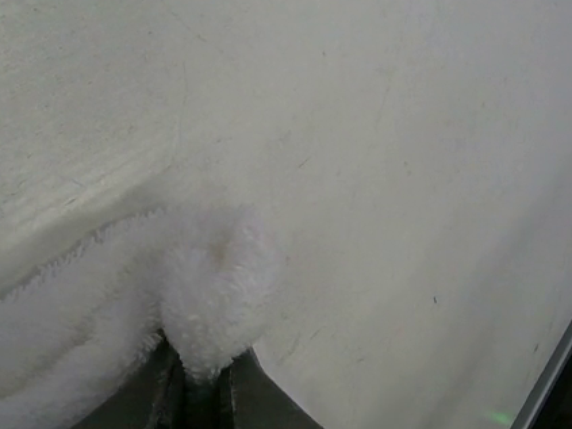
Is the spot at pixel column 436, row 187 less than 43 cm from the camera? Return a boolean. True
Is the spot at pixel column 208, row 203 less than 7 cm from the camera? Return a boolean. False
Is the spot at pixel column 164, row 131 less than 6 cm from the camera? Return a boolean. False
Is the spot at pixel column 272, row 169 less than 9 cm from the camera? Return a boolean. False
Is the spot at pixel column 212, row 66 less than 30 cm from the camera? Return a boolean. True
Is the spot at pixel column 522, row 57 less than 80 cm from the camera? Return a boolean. True
